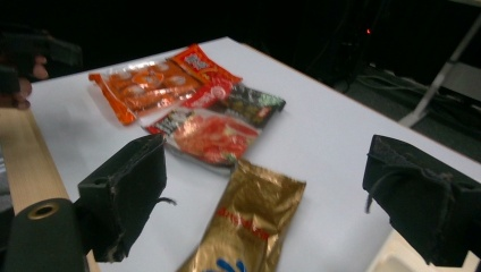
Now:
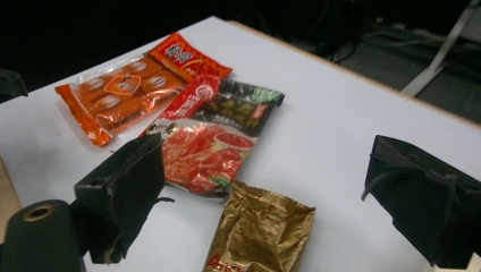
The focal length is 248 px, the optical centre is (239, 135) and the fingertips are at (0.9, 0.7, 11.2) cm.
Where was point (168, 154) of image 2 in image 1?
[185, 134]
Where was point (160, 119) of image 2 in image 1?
[180, 107]
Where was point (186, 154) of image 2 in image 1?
[201, 135]
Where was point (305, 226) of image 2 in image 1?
[297, 196]
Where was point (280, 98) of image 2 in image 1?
[282, 104]
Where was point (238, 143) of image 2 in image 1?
[246, 131]
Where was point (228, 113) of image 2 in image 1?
[238, 110]
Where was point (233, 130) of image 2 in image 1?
[241, 122]
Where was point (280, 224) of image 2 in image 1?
[276, 195]
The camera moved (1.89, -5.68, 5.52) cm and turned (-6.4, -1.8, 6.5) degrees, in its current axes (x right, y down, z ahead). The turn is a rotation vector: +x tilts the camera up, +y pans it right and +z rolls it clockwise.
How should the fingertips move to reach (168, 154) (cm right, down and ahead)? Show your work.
Match in image 1: (185, 134)
Lens distortion: small
Corrected for the turn = (185, 134) rotated by (6.4, 1.8, -6.5) degrees = (191, 112)
Parallax in y = 112 - 154 = -42 px
Pixels from centre = 112 - 135 = -23 px
Depth = (focal length · move down - pixels from centre · move ahead) / parallax = (248 · (-5.68) - (-23) · 5.52) / (-42) = (-1408.64 - (-126.96)) / (-42) = -1281.68 / (-42) = 30.5 cm
Right of the camera = (x - centre x) · depth / focal length = (168 - 239) · 30.5 / 248 = -8.7 cm
Down from the camera = (y - centre y) · depth / focal length = (154 - 135) · 30.5 / 248 = 2.3 cm
From the fingertips = (right, down, depth) - fingertips = (-8.7, 2.3, 30.5) - (0.9, 0.7, 11.2) = (-9.6, 1.6, 19.3) cm
Between the fingers? no
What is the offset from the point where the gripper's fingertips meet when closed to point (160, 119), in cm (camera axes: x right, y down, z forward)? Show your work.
Match in image 1: (180, 107)
Lens distortion: small
Corrected for the turn = (180, 107) rotated by (6.4, 1.8, -6.5) degrees = (183, 85)
Parallax in y = 85 - 119 = -34 px
Pixels from centre = 85 - 135 = -50 px
Depth = (focal length · move down - pixels from centre · move ahead) / parallax = (248 · (-5.68) - (-50) · 5.52) / (-34) = (-1408.64 - (-276)) / (-34) = -1132.64 / (-34) = 33.3 cm
Right of the camera = (x - centre x) · depth / focal length = (160 - 239) · 33.3 / 248 = -10.6 cm
Down from the camera = (y - centre y) · depth / focal length = (119 - 135) · 33.3 / 248 = -2.1 cm
From the fingertips = (right, down, depth) - fingertips = (-10.6, -2.1, 33.3) - (0.9, 0.7, 11.2) = (-11.5, -2.8, 22.1) cm
Between the fingers? no
